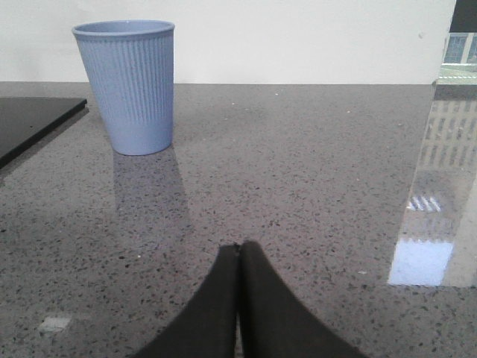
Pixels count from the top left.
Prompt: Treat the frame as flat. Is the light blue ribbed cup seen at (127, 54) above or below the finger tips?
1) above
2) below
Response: 1) above

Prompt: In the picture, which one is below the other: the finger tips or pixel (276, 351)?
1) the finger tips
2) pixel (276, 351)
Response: 2) pixel (276, 351)

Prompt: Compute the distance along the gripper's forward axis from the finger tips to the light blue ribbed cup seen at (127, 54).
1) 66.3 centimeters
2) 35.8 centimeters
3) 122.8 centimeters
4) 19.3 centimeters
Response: 4) 19.3 centimeters

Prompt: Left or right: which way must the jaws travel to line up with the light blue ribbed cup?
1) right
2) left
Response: 2) left

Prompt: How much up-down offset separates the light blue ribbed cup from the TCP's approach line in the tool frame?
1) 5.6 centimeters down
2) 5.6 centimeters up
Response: 2) 5.6 centimeters up

